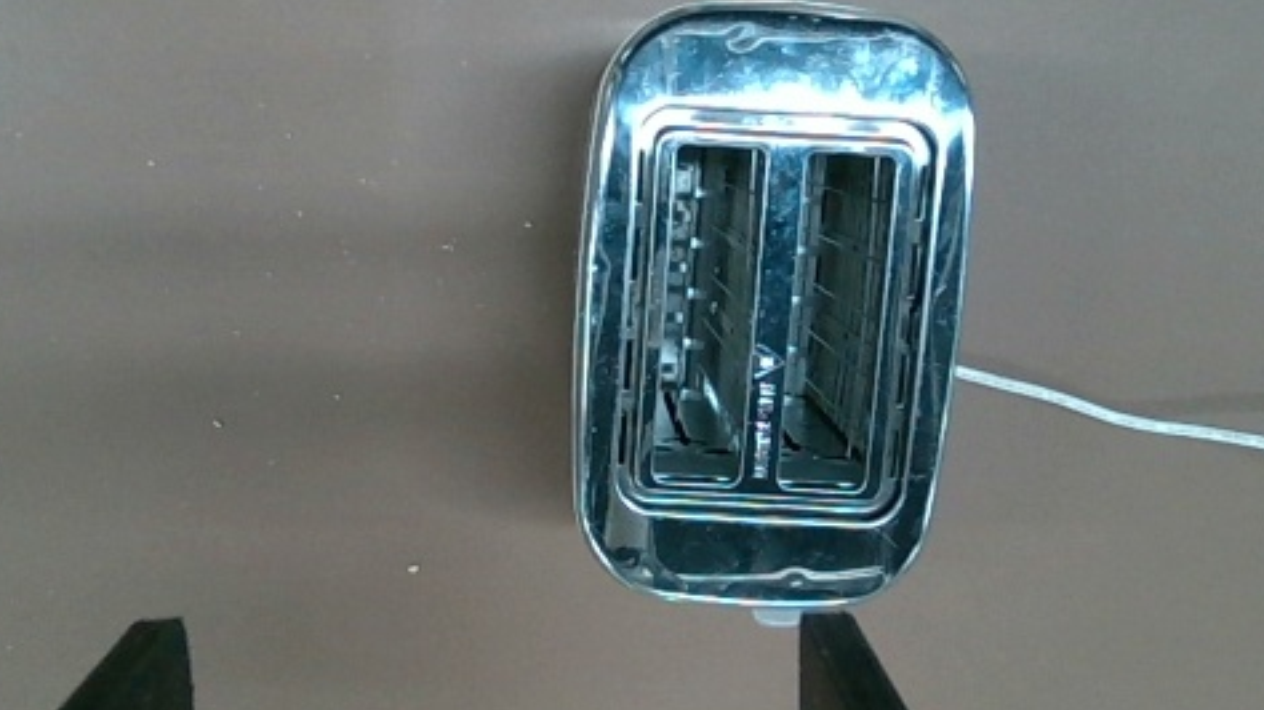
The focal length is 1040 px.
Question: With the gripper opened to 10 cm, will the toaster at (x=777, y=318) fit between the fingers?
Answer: nope

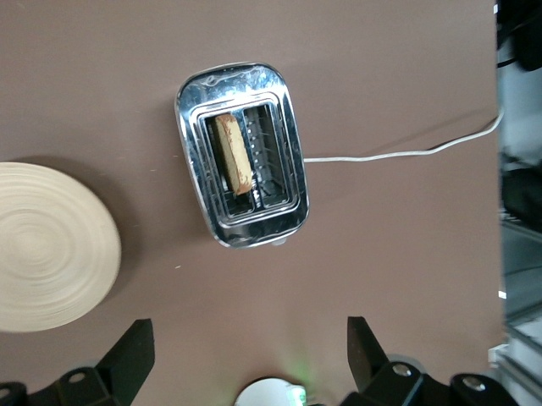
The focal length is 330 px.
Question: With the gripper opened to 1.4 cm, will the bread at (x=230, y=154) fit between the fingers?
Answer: nope

